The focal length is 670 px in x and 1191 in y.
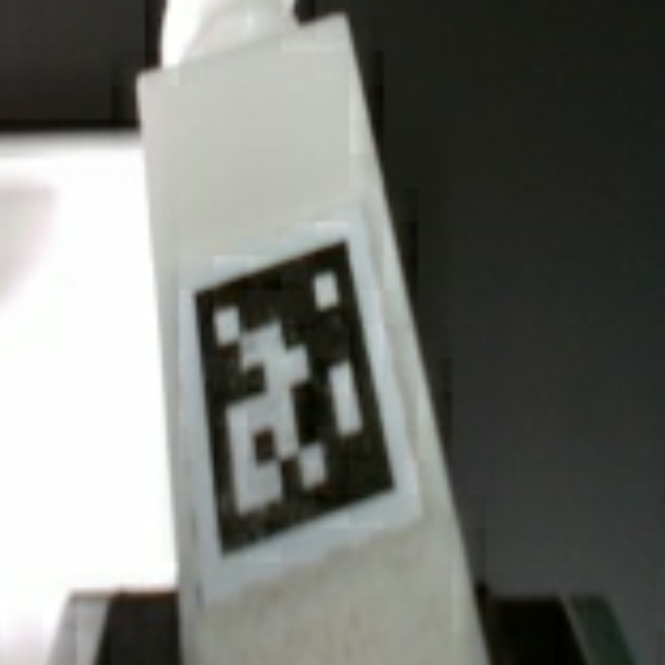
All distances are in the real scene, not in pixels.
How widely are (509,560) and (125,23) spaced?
20.8cm

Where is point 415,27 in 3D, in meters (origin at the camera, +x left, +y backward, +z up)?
(-0.033, -0.267, 0.068)

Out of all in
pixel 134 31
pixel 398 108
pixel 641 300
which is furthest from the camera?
pixel 641 300

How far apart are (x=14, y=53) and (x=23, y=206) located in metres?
0.032

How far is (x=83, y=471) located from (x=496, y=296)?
0.175m

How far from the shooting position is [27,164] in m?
0.235

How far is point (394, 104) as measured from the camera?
0.885 ft

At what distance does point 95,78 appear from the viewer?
0.808 feet

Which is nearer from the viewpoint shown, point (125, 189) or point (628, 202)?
point (125, 189)

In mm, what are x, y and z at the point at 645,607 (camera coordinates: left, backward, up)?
(-145, -327, -71)

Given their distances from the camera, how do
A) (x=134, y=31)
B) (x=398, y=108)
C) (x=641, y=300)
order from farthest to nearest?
(x=641, y=300), (x=398, y=108), (x=134, y=31)

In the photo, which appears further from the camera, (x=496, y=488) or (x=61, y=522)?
(x=496, y=488)

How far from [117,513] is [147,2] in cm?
11.5

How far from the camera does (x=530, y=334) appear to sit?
0.296m

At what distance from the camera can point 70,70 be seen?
0.245 metres

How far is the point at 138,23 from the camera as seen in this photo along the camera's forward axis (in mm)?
246

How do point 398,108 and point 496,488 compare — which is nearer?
point 398,108

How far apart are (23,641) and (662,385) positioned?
281mm

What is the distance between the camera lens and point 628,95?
289mm

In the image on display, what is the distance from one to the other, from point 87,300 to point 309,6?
0.107 metres

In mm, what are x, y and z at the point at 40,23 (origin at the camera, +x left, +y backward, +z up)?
(108, -241, 64)

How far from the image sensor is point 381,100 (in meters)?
0.269

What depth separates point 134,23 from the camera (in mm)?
246
